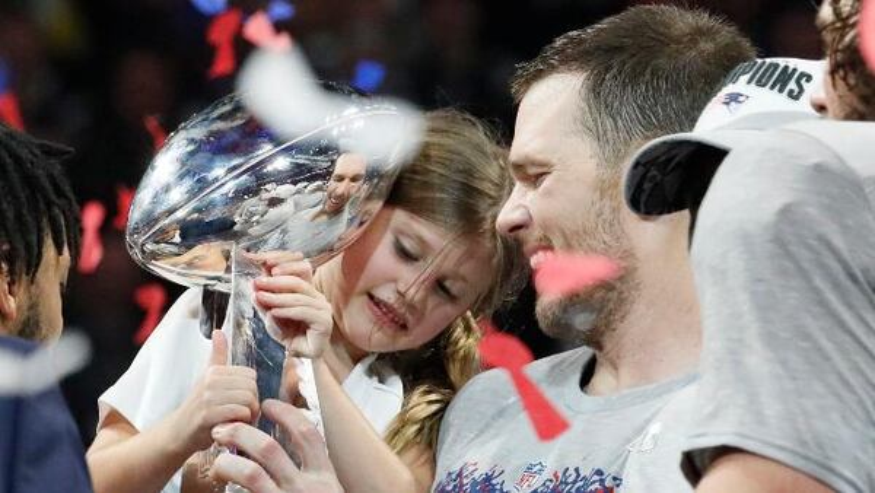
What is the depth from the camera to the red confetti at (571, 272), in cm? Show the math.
Edges: (533, 272), (620, 272)
Real span across the view ≈ 10.7 cm
Span in the image = 620 − 533 = 87 px
Focal length ≈ 2840 px
Depth = focal length × real span / span in the image = 2840 × 10.7 / 87 = 349.3 cm
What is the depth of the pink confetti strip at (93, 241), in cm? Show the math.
Edges: (95, 200), (89, 274)
Real span across the view ≈ 17.0 cm
Span in the image = √((95 − 89)² + (274 − 200)²) = 74 px
Depth = focal length × real span / span in the image = 2840 × 17.0 / 74 = 652.4 cm
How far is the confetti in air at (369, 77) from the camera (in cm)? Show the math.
Edges: (353, 75), (385, 75)
Real span across the view ≈ 7.8 cm
Span in the image = 385 − 353 = 32 px
Depth = focal length × real span / span in the image = 2840 × 7.8 / 32 = 692.2 cm
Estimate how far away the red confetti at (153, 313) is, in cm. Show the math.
Edges: (140, 285), (141, 344)
Real span across the view ≈ 13.1 cm
Span in the image = √((141 − 140)² + (344 − 285)²) = 59 px
Depth = focal length × real span / span in the image = 2840 × 13.1 / 59 = 630.6 cm
